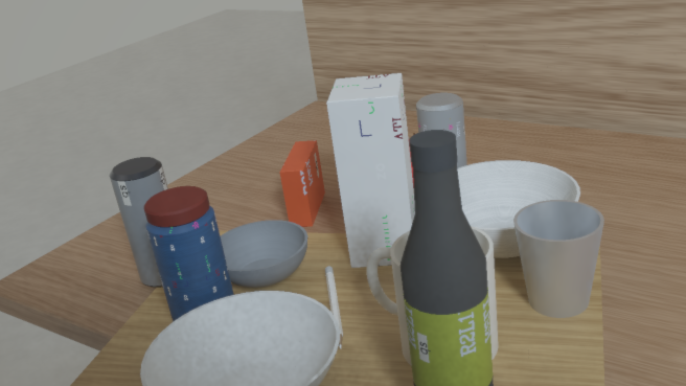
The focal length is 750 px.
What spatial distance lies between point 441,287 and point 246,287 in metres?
0.32

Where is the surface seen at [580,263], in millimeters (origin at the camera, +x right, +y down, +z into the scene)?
(204, 60, 632)

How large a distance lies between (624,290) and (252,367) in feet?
1.15

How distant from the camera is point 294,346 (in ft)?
2.17

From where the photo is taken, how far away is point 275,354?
2.184ft

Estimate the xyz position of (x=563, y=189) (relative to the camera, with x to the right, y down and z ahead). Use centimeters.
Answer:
(23.7, -0.3, 79.4)

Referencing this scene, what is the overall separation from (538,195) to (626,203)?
10.8cm

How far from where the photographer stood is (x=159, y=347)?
63.6cm

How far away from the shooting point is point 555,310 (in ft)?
2.17

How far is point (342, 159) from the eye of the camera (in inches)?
28.96

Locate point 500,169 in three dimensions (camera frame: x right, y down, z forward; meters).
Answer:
(0.180, -0.026, 0.845)

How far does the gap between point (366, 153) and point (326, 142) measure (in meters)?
0.41

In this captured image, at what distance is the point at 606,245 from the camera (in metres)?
0.77

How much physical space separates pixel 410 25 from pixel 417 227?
2.406ft

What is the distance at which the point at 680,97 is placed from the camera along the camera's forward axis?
97.8 centimetres

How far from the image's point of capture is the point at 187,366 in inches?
25.48

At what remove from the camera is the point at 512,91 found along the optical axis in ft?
3.66
